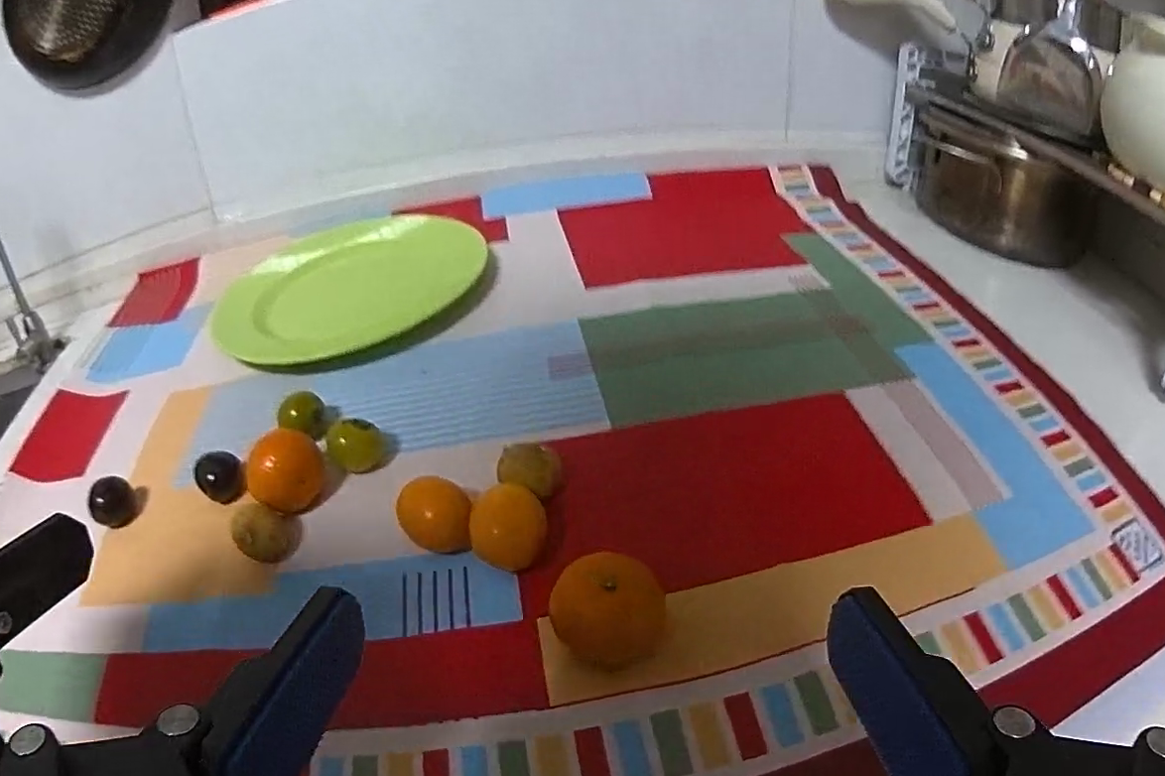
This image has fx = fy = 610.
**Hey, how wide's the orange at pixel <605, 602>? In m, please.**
It measures about 0.041 m.

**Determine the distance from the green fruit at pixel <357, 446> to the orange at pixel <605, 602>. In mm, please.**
They're about 152 mm apart.

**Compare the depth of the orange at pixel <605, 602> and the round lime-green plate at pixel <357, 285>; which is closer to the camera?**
The orange is in front.

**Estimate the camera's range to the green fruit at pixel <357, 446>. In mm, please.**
I'd say 279 mm.

